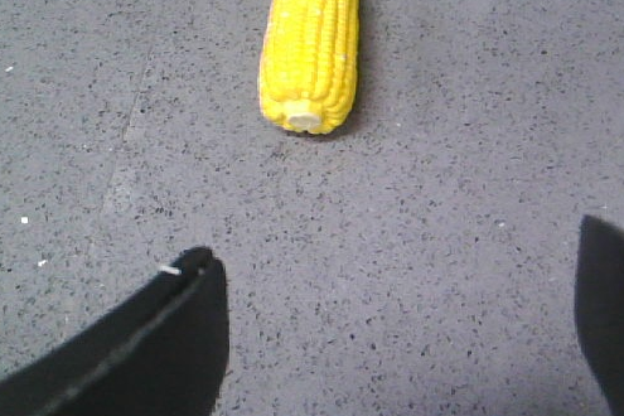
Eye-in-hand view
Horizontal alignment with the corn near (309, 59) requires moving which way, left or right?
Left
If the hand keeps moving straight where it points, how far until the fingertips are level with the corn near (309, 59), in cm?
About 20.6 cm
